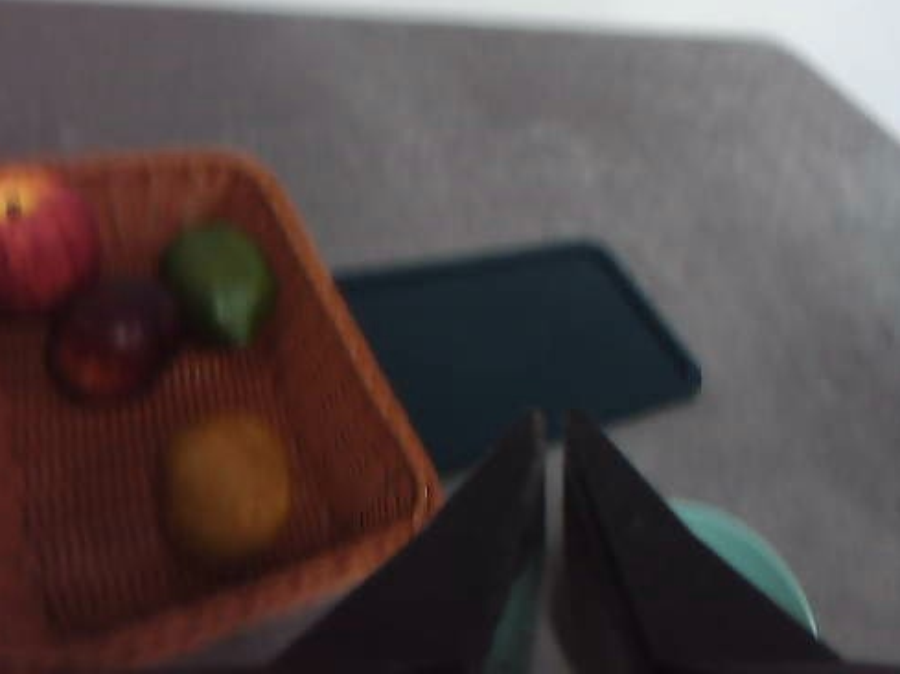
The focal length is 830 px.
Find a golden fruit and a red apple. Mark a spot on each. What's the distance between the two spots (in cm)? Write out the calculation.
Golden fruit: pixel (223, 483), depth ≈ 37.1 cm
Red apple: pixel (23, 240), depth ≈ 40.7 cm
Offset across the image ≈ 15.5 cm
Depth offset = 40.7 − 37.1 = 3.6 cm
Straight-line distance = √(offset across the image² + depth offset²) = √(15.5² + 3.6²) = 15.9 cm
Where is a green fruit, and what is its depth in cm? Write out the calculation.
Location: (219, 282)
Edge pixels: (192, 227), (255, 336)
Size in the image = √((255 − 192)² + (336 − 227)²) = 126 px
True size ≈ 7.2 cm
Distance = focal length × true size / size in the image = 830 × 7.2 / 126 = 47.4 cm
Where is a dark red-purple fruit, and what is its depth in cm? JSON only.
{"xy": [113, 336], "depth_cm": 40.1}
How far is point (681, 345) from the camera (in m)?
0.64
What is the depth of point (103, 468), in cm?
40.5
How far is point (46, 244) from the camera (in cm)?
41.4
